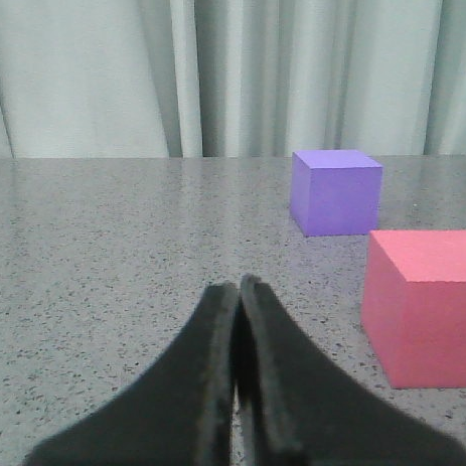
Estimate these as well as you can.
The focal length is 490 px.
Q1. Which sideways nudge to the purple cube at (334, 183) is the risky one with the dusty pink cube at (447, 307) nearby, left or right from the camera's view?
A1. right

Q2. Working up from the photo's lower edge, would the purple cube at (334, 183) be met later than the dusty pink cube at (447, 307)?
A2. yes

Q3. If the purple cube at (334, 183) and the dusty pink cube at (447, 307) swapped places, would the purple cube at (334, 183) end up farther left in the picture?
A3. no

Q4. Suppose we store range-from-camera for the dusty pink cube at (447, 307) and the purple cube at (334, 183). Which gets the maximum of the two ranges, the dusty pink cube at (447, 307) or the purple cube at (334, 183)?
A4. the purple cube

